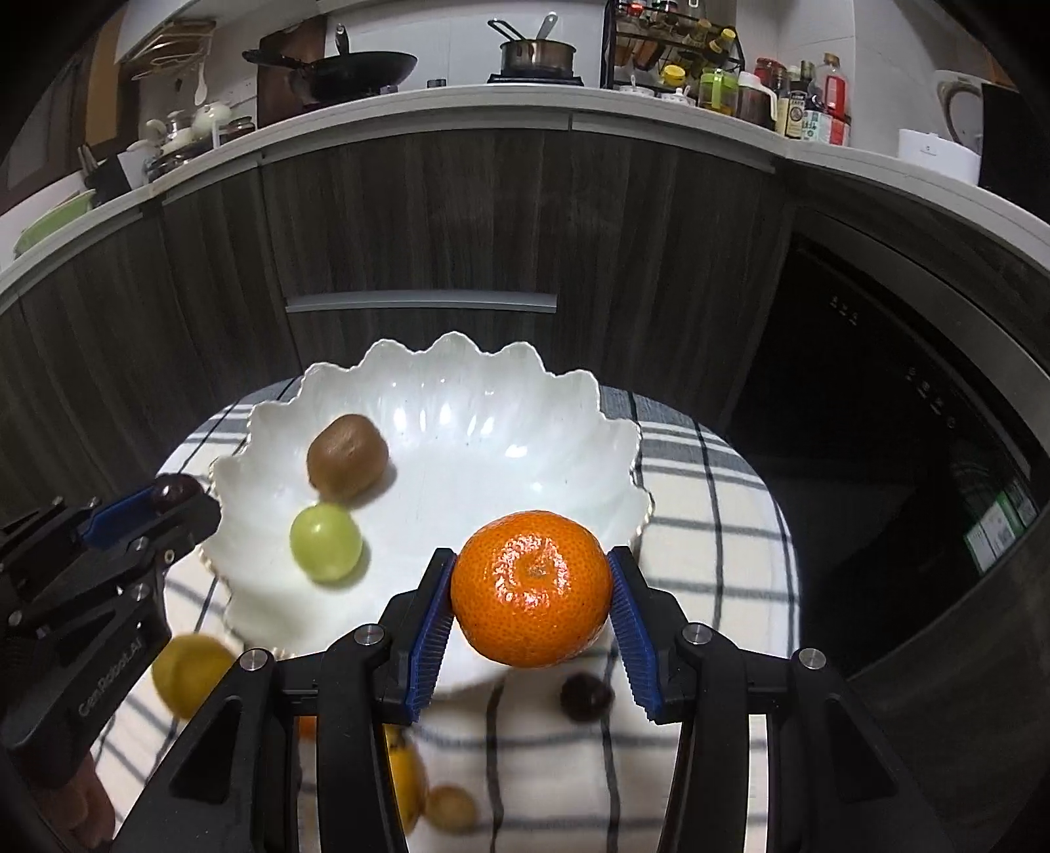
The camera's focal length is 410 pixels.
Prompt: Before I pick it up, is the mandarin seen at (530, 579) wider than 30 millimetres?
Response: Yes.

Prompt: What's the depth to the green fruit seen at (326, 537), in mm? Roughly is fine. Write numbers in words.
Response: Two hundred sixteen millimetres.

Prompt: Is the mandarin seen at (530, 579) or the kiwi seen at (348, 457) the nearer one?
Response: The mandarin.

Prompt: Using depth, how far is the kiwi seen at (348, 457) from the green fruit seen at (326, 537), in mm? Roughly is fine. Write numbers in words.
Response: Sixty-three millimetres.

